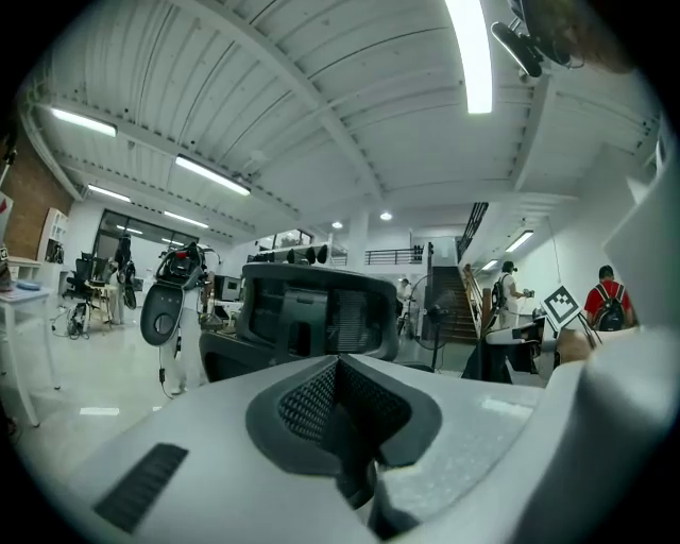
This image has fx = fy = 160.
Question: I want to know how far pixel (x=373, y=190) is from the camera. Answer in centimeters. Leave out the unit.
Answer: 227.5

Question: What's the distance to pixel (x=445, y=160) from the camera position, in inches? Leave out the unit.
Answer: 63.5

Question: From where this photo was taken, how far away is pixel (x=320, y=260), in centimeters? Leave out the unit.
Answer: 229.2

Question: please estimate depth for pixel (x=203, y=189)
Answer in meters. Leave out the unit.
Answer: 2.580

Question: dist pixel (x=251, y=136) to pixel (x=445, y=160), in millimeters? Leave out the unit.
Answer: 2539

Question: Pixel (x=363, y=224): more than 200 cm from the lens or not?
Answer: yes

